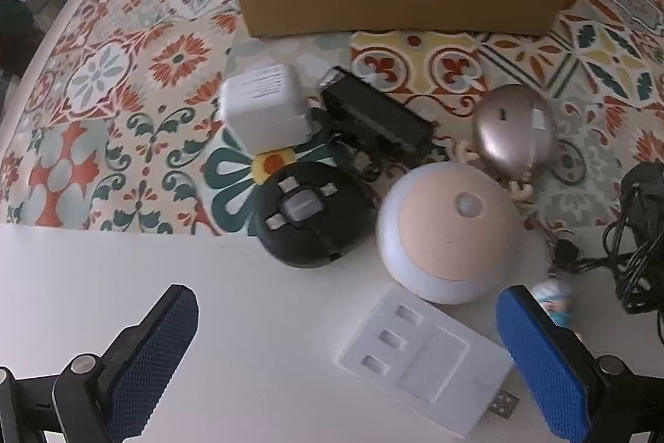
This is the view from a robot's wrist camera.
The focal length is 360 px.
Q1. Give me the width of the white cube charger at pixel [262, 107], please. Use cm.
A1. about 4.5 cm

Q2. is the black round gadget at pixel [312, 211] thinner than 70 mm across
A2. yes

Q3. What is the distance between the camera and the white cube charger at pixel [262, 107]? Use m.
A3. about 0.177 m

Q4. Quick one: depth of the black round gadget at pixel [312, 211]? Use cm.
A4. about 17.0 cm

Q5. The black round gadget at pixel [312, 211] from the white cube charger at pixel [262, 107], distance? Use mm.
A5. about 58 mm

